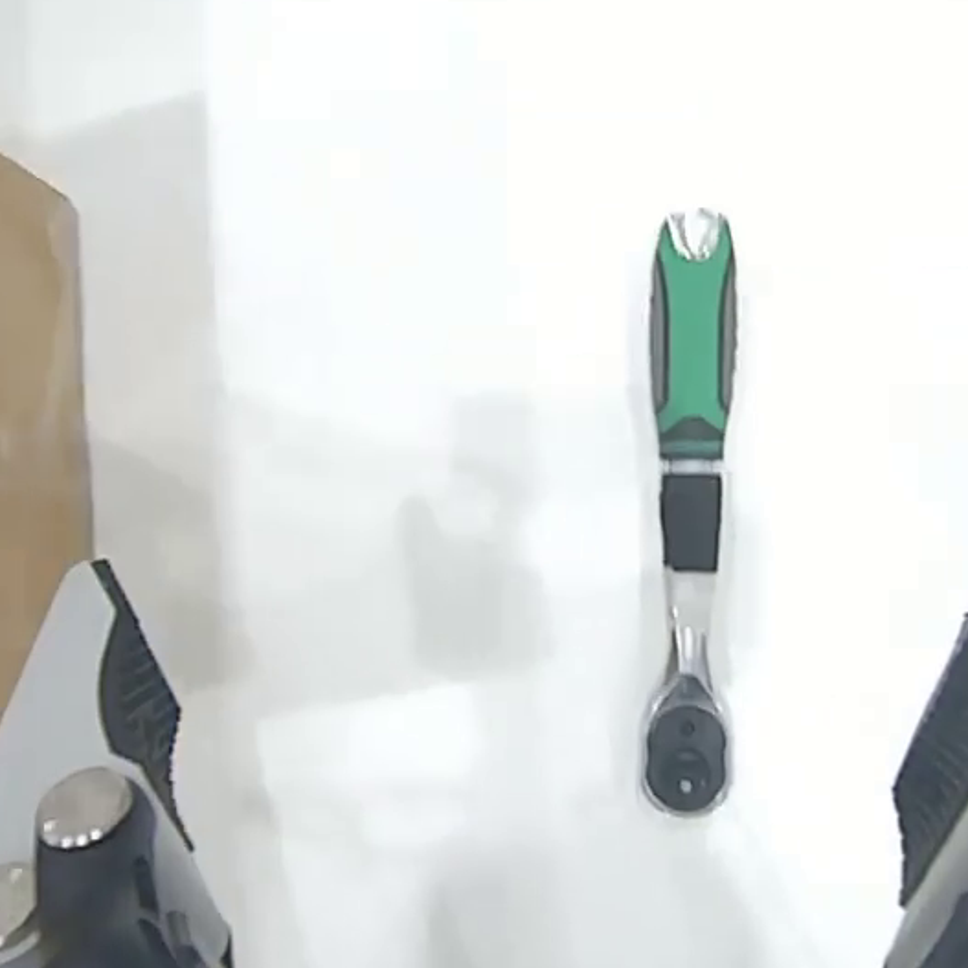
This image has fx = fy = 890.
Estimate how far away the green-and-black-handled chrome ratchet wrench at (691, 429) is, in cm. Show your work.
Physical size ≈ 19.8 cm
Edge pixels: (686, 814), (694, 212)
Size in the image = √((694 − 686)² + (814 − 212)²) = 602 px
Depth = focal length × physical size ÷ size in the image = 890 × 19.8 ÷ 602 = 29.3 cm
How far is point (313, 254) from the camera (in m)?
0.333
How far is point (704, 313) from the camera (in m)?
0.291
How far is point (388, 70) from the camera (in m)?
0.335
